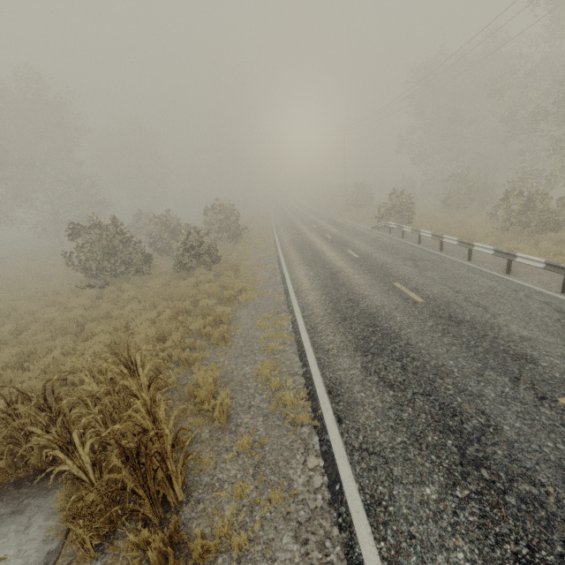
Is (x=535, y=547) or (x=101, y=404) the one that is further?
(x=101, y=404)

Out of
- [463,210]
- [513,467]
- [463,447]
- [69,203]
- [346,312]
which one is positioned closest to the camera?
[513,467]

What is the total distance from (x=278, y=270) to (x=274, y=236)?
33.9 feet

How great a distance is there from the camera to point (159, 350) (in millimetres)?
7719

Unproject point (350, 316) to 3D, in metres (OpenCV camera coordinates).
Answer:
(1.93, 0.97, 8.09)

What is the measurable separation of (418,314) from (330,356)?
2.94 metres

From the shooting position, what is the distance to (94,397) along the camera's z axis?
4.70 meters

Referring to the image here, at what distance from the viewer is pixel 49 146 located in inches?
1198

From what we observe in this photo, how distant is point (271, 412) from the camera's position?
17.3 ft

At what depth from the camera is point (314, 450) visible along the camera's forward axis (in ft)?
14.4

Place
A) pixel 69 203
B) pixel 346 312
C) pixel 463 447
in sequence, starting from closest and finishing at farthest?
pixel 463 447
pixel 346 312
pixel 69 203

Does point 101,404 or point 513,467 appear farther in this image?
point 101,404

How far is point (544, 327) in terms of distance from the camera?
6375 mm

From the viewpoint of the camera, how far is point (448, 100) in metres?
30.5

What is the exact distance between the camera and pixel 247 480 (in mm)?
4090

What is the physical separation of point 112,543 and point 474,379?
6.00m

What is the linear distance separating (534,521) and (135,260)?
1610 cm

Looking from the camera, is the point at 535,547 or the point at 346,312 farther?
the point at 346,312

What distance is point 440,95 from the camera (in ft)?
102

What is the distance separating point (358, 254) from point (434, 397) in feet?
33.3

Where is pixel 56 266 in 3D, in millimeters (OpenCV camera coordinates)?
(-17628, -1276, 22078)
